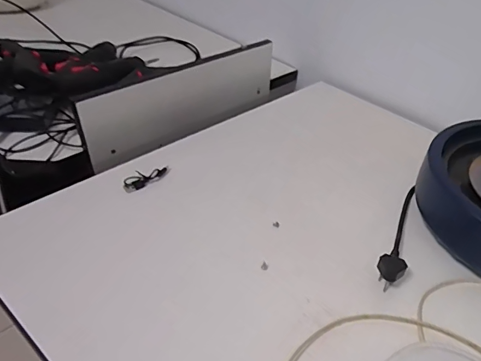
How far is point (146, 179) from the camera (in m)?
0.601
